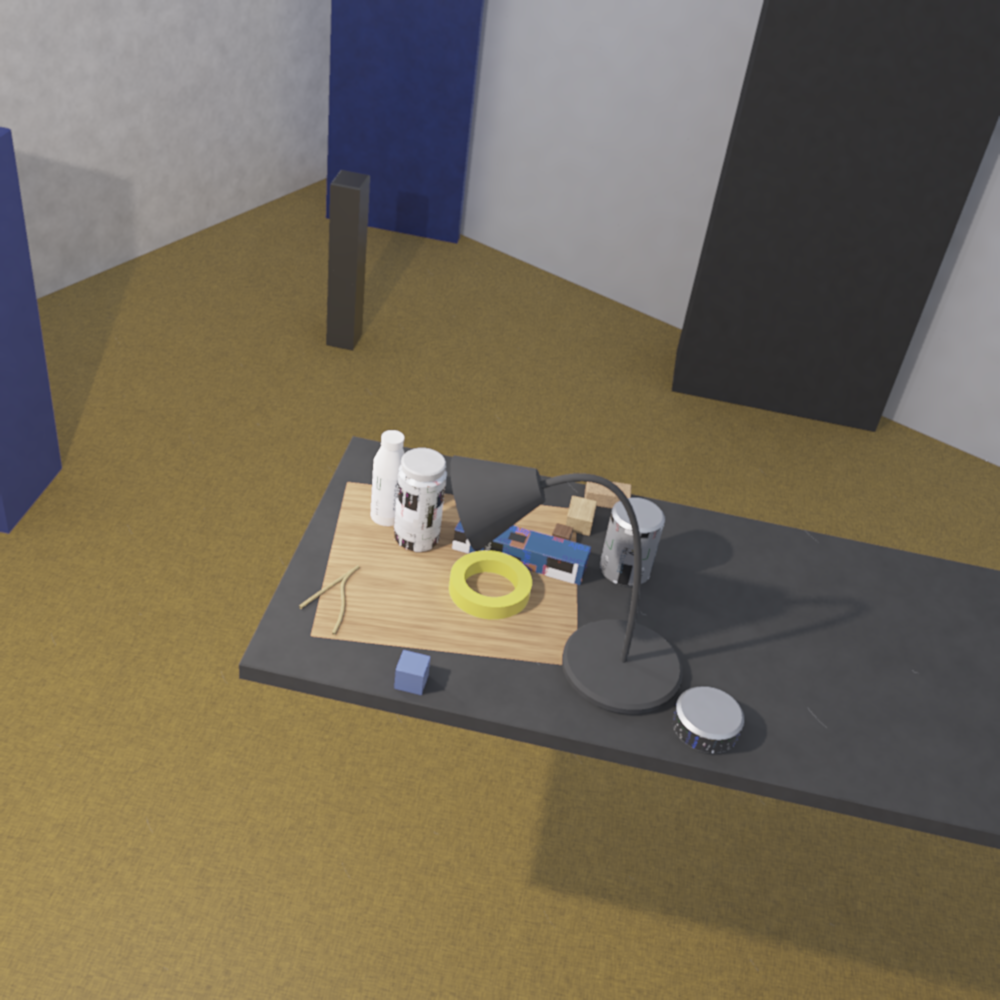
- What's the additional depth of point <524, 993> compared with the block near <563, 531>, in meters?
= 0.39
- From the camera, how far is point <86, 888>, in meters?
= 2.16
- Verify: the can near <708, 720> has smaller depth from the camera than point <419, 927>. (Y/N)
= Y
